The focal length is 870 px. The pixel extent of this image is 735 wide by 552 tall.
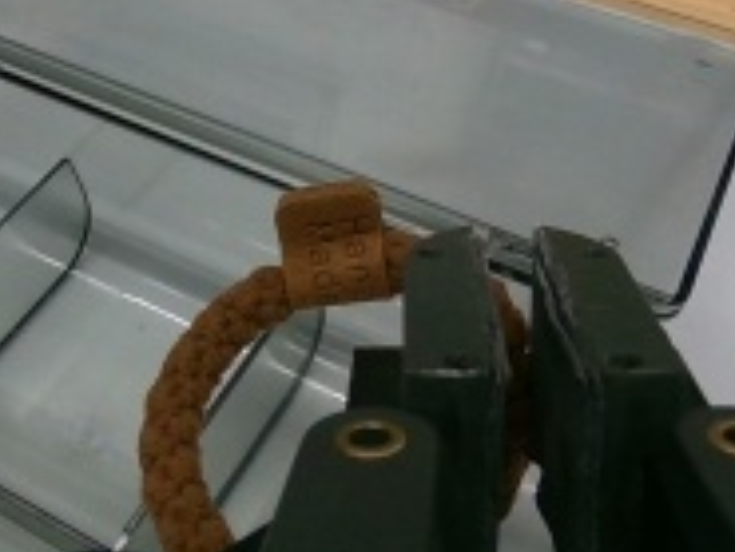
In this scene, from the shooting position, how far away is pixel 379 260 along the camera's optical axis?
98 millimetres

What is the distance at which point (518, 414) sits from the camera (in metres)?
0.090

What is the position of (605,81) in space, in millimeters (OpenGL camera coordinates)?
(60, 49, -210)

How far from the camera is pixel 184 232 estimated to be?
0.182m

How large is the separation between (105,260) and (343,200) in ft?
0.359

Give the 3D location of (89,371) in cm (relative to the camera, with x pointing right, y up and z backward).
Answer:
(-5.5, -1.9, -17.7)

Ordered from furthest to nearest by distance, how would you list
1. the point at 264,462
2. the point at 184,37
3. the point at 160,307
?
the point at 184,37, the point at 160,307, the point at 264,462

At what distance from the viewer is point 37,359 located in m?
0.179

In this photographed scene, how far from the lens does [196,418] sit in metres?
0.094

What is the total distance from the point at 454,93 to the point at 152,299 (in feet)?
0.287

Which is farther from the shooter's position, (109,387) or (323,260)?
(109,387)

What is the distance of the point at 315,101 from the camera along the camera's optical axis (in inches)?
8.29

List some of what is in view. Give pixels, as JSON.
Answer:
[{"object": "brown braided bracelet", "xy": [192, 399]}]

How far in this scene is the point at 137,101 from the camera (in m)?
0.158

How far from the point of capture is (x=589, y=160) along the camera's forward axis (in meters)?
0.196

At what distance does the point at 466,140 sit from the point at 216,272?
6.6 centimetres

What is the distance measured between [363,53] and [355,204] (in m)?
0.134

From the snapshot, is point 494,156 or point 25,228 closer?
point 25,228
